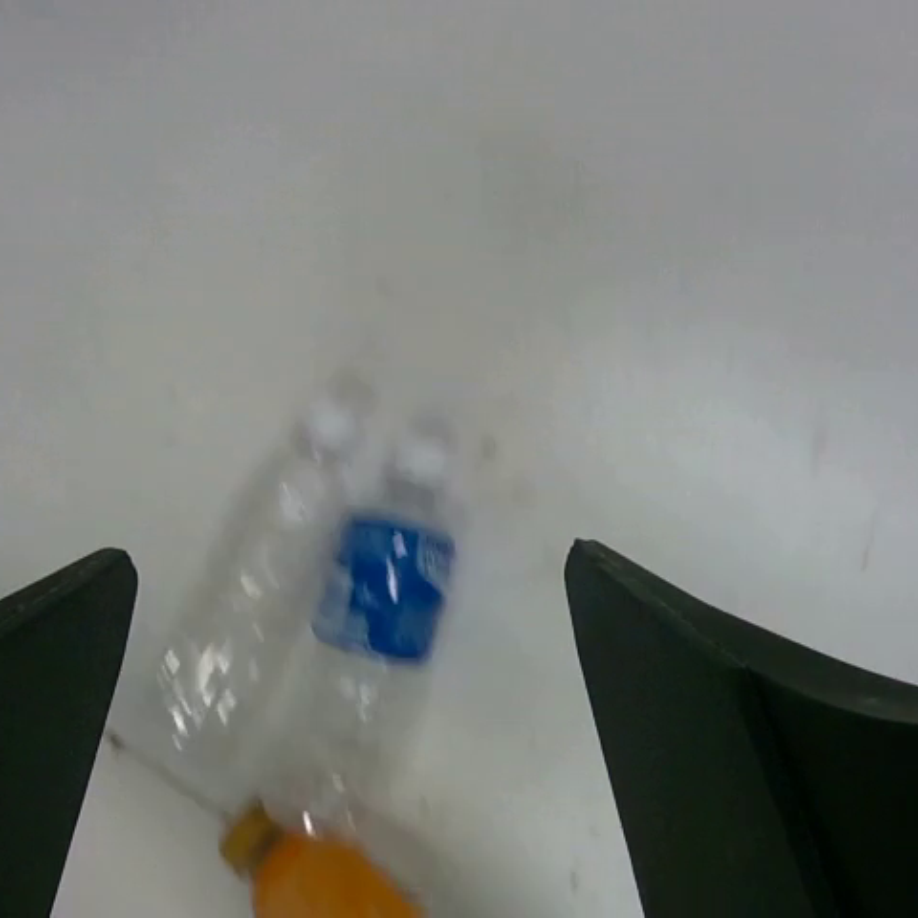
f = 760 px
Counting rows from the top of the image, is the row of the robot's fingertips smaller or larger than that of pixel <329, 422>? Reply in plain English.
The row number is larger for the robot's fingertips.
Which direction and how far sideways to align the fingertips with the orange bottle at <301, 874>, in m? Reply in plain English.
With respect to the gripper tips, the lateral displacement of the orange bottle at <301, 874> is 0.033 m left.
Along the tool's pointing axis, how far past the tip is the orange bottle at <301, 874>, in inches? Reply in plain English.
In the pointing direction, the distance still to close between the jaws and the orange bottle at <301, 874> is 0.2 in.
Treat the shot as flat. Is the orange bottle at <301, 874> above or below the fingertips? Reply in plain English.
The orange bottle at <301, 874> appears below the fingertips in the shot.
